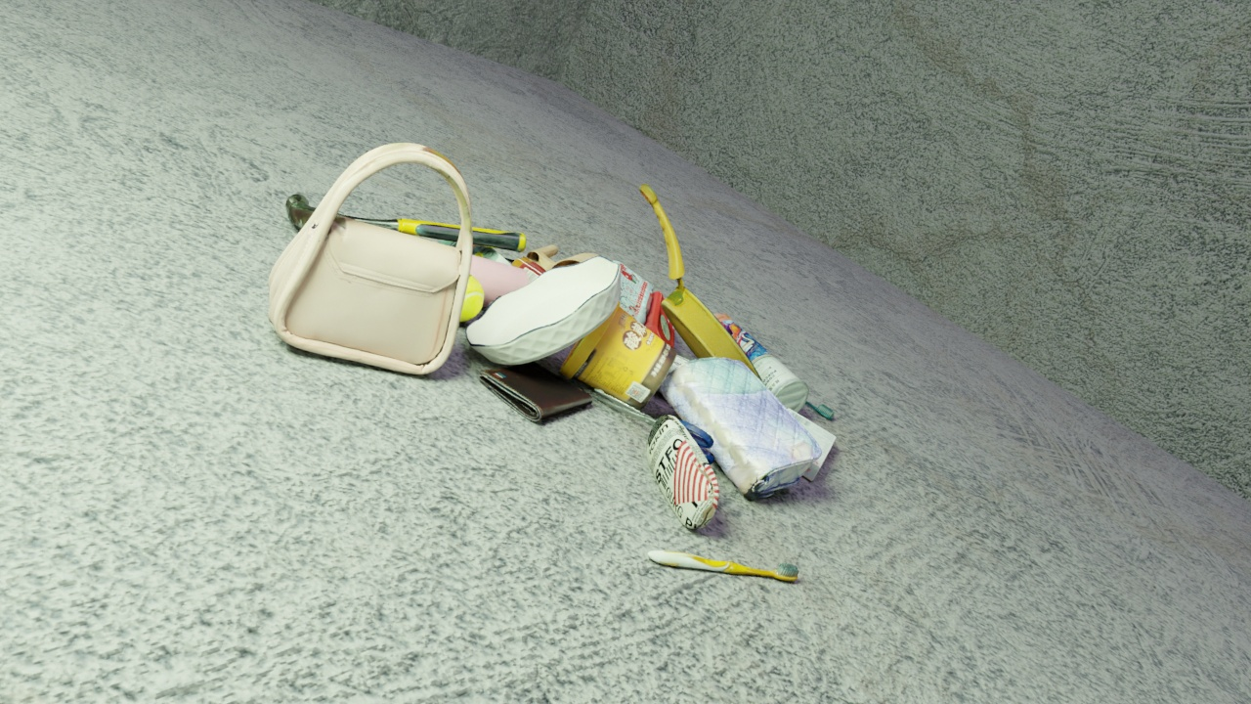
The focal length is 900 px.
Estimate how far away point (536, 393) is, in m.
1.052
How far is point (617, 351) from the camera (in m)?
1.089
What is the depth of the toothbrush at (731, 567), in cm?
90.4
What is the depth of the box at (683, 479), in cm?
99.1
